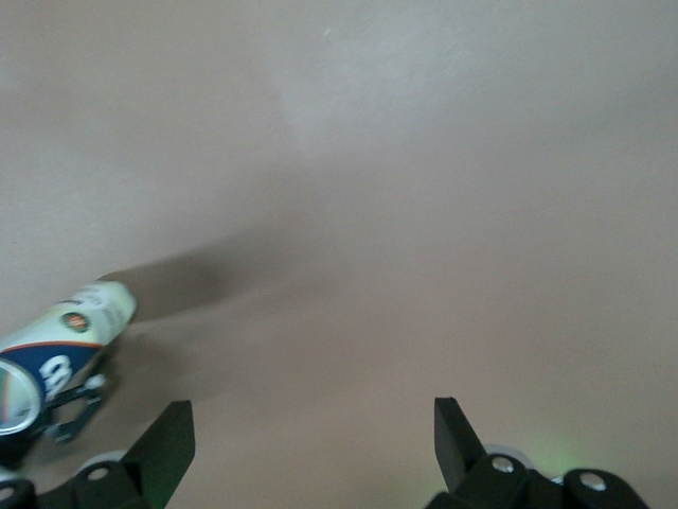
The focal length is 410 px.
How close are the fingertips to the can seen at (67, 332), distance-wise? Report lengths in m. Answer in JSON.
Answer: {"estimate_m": 0.364}
